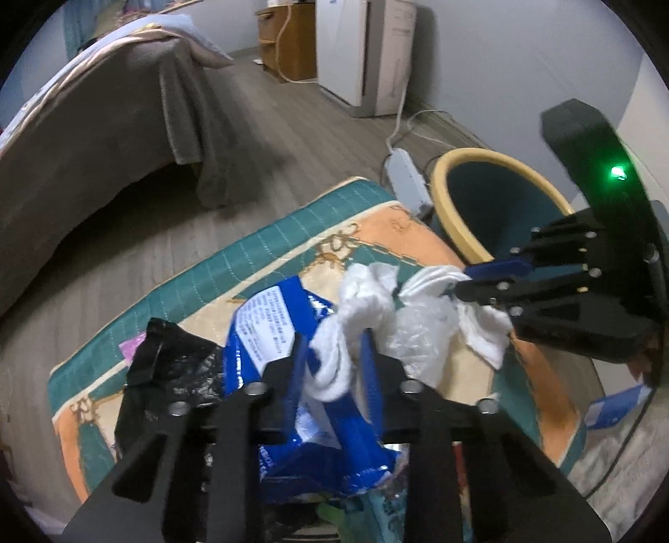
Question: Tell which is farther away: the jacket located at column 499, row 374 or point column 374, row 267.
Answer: Not in frame.

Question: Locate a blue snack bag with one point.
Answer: column 271, row 326

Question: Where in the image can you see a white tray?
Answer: Not in view.

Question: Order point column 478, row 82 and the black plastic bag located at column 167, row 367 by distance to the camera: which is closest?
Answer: The black plastic bag located at column 167, row 367.

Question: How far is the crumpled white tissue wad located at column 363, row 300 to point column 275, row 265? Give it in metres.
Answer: 0.109 m.

